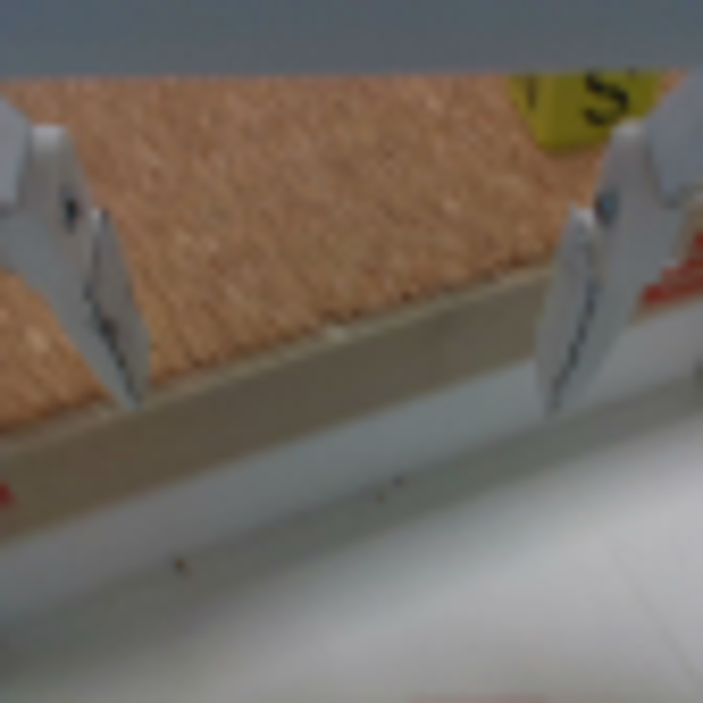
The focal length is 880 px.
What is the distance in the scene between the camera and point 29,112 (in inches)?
11.39

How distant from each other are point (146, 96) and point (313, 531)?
0.16 meters

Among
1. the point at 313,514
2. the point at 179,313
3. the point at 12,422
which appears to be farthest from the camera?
the point at 313,514

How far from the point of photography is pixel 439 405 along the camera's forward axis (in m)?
0.29

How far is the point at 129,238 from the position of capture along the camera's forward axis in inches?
9.81

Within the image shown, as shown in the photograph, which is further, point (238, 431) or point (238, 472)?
point (238, 472)

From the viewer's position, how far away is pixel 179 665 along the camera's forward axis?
28.0 cm

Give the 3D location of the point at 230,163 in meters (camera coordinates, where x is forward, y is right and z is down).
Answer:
(0.269, -0.040, -0.058)

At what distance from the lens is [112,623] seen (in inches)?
11.38

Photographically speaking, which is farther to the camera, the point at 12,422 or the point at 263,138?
the point at 263,138

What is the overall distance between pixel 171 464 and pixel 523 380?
125 millimetres

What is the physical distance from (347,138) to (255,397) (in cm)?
9.6

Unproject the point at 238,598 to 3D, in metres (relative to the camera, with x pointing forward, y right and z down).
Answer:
(0.293, -0.040, 0.082)

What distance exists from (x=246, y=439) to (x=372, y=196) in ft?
0.26

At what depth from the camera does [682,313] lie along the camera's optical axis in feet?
0.99

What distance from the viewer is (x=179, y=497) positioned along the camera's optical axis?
0.27m

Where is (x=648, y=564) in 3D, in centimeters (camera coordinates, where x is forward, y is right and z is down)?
(29.8, 9.7, 7.2)

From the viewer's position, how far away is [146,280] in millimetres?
238

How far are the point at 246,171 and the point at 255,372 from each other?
7.6cm

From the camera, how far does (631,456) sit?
0.33 m

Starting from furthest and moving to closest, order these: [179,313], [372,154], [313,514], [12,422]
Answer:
[313,514], [372,154], [179,313], [12,422]

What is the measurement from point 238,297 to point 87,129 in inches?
3.69

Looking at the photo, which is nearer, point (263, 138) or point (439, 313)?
point (439, 313)
